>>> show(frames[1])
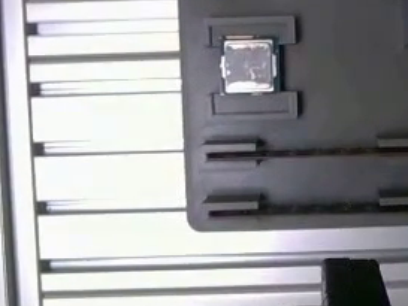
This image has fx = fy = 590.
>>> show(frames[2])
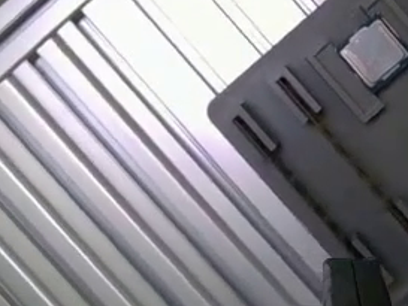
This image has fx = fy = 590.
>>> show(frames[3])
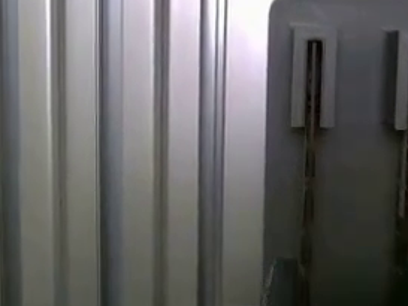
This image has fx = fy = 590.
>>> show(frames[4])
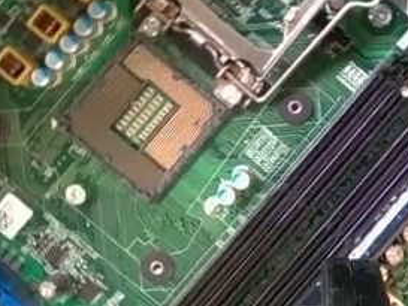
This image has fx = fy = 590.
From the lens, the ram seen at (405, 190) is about 19.2 cm away.
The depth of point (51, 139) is 21.7 cm.
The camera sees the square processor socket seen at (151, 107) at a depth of 21.0 cm.
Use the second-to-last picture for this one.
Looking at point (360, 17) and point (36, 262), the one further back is point (36, 262).
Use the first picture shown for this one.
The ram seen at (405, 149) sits 34.9 cm from the camera.
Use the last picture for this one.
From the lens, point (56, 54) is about 20.5 cm away.
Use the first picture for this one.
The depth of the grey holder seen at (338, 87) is 36.4 cm.
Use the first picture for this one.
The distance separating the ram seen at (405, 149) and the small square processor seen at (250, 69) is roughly 10.8 cm.
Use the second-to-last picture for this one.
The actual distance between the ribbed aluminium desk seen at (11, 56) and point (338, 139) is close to 12.9 cm.
